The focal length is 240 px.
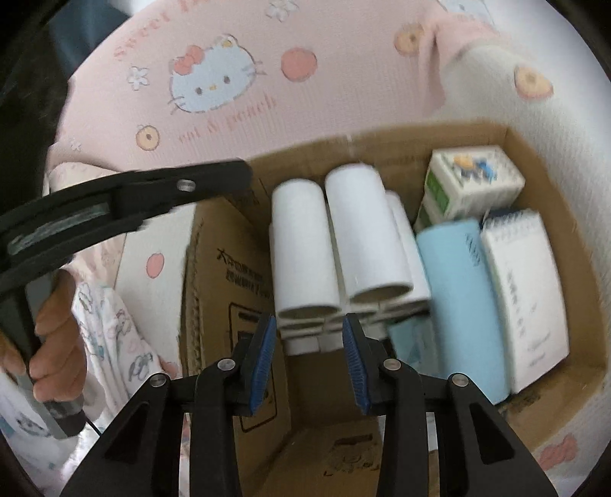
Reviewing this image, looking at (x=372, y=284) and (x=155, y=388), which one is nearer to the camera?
(x=155, y=388)

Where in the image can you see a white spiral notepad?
(523, 298)

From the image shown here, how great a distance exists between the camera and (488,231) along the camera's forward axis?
141 mm

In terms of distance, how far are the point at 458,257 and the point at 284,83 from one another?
0.39 metres

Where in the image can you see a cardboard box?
[565,245]

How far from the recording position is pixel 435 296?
0.510ft

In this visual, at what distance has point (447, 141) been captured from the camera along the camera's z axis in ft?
0.52

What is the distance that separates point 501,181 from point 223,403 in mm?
236

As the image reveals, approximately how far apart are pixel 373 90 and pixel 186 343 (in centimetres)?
45.0

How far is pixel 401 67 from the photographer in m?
0.29

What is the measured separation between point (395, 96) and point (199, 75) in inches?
14.03

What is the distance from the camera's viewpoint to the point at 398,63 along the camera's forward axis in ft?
0.93

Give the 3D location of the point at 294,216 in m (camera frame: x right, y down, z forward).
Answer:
(-0.009, -0.028, 0.165)

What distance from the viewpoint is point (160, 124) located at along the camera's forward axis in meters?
0.35

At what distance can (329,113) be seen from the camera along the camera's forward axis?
0.37 meters

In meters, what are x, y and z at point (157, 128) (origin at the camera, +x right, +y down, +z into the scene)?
(-0.307, -0.260, 0.353)

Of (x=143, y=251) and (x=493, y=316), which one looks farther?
(x=143, y=251)

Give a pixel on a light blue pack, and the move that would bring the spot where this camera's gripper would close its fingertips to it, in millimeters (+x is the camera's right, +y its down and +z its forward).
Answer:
(462, 306), offset (114, 1, 14)

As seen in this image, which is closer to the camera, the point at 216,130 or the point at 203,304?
the point at 203,304

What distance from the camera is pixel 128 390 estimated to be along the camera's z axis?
9.68 inches
